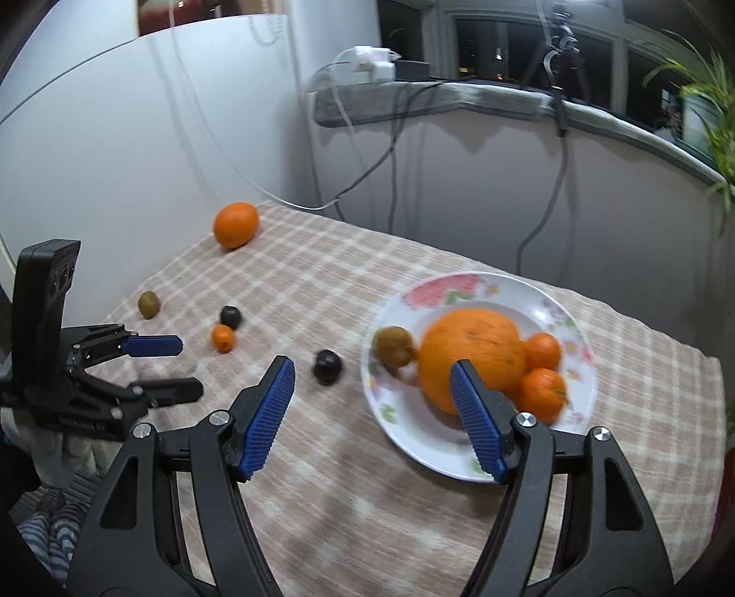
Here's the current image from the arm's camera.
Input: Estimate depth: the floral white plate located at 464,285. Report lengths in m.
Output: 0.242 metres
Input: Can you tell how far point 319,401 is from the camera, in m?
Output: 0.202 metres
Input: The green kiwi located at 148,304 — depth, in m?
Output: 0.278 metres
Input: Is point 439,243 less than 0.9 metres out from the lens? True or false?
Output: True
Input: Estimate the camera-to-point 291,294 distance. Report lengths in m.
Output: 0.297 metres
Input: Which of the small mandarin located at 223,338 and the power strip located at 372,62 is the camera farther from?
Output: The power strip
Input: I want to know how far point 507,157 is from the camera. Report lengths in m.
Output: 0.342 metres
